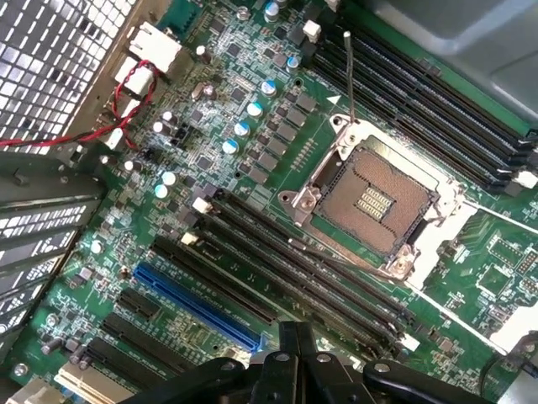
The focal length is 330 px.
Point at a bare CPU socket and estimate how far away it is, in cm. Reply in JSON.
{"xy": [374, 202], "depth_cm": 20.5}
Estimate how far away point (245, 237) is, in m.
0.21
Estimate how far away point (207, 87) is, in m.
0.19
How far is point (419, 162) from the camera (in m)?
0.20
